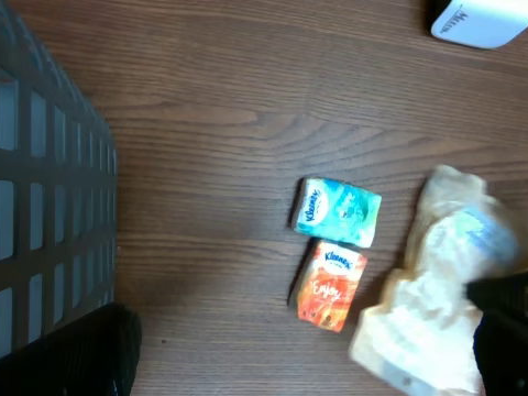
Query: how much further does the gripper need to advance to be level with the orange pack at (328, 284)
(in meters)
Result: Approximately 0.190m.
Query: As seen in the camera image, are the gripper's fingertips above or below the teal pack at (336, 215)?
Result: Below.
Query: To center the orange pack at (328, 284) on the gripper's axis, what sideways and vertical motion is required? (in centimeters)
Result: Right: 2.2cm / down: 14.3cm.
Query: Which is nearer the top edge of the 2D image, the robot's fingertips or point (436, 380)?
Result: The robot's fingertips.
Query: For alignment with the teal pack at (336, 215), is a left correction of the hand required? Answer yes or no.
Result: No.
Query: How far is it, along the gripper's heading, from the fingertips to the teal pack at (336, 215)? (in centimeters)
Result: Approximately 21.7cm.
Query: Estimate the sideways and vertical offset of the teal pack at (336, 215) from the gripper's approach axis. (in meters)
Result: Right: 0.029m / down: 0.085m.
